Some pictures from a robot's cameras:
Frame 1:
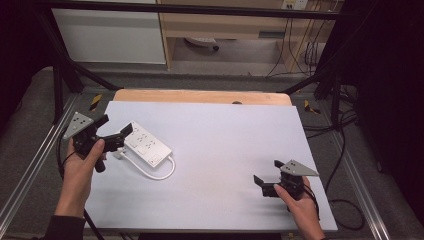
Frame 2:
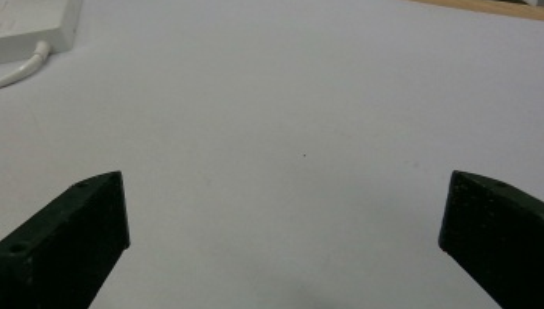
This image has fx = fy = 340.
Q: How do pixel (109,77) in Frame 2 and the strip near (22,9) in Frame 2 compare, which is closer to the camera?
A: pixel (109,77) in Frame 2
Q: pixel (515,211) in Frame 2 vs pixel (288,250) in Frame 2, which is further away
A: pixel (288,250) in Frame 2
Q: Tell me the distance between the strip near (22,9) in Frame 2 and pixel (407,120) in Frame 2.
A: ~37.5 centimetres
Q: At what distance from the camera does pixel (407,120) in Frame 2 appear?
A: ~22.4 centimetres
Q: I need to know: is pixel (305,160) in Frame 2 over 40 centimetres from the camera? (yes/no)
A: no
